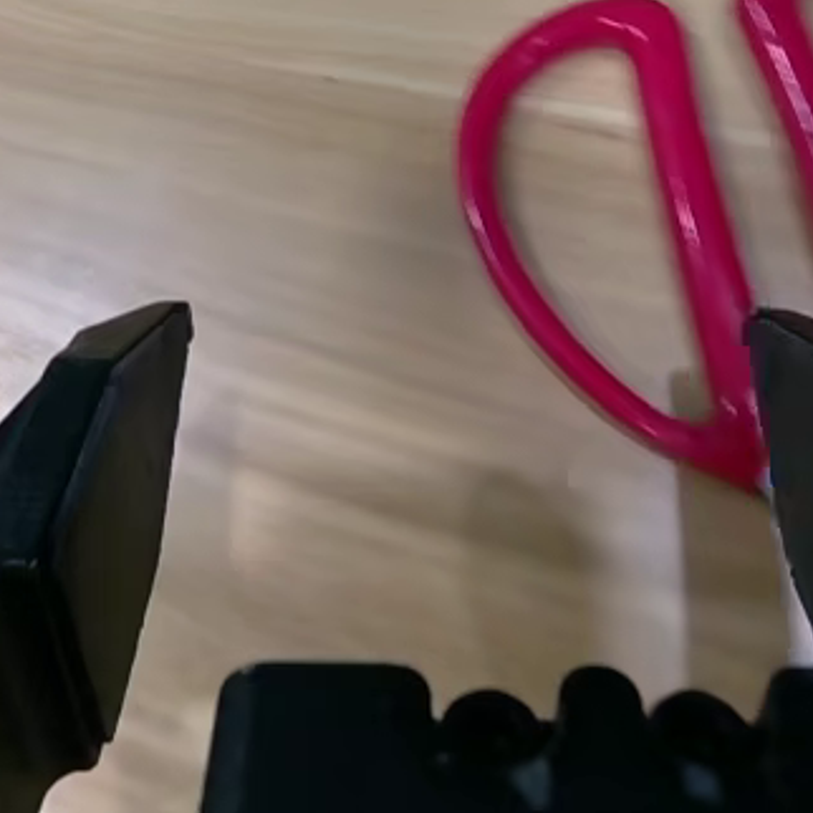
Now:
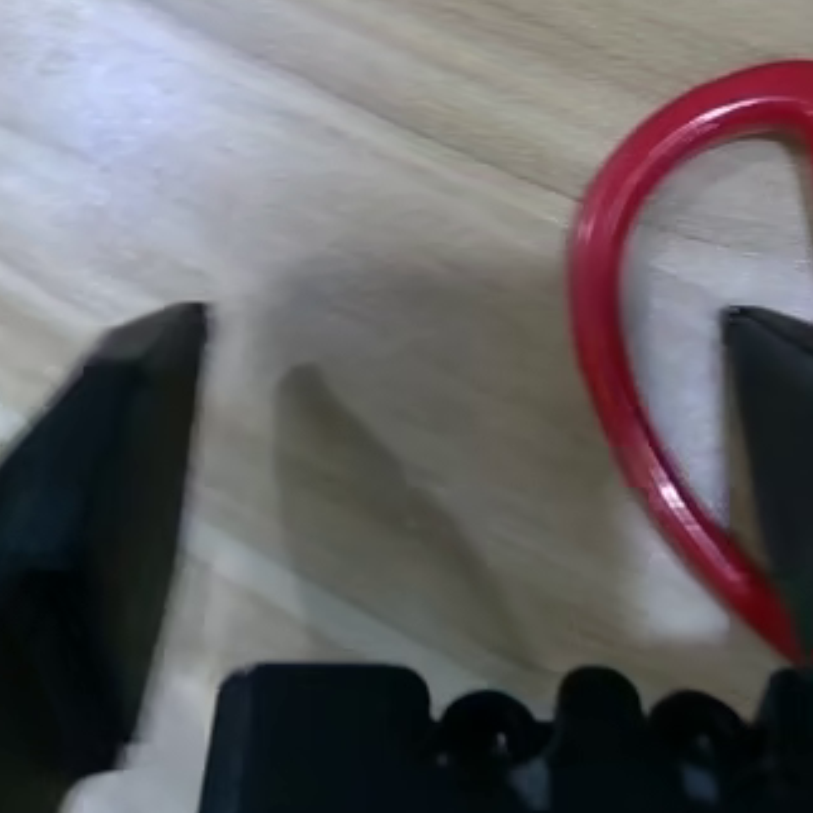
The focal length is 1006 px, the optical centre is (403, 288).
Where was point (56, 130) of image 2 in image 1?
hidden
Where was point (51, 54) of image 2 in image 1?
hidden
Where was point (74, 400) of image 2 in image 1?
on the gripper
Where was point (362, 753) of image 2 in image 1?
on the gripper
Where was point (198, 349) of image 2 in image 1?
on the gripper
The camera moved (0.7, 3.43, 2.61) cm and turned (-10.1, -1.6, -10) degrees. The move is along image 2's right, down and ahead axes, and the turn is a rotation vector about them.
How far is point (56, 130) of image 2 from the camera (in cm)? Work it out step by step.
Same point in image 1: hidden, so can't triangulate
Estimated depth ≈ 15.2 cm
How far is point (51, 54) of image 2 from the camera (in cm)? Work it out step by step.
Same point in image 1: hidden, so can't triangulate
Estimated depth ≈ 15.5 cm
